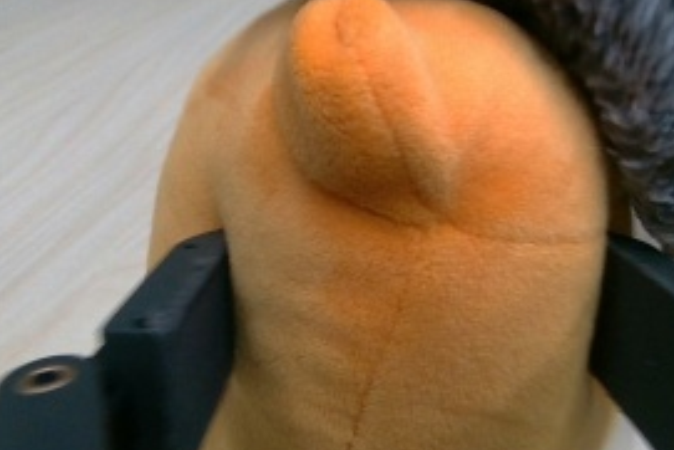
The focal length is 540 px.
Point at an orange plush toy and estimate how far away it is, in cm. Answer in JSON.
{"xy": [399, 170], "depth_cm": 7.0}
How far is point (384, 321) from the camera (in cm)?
7.4
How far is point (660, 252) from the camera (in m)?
0.088
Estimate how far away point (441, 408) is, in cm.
7.6
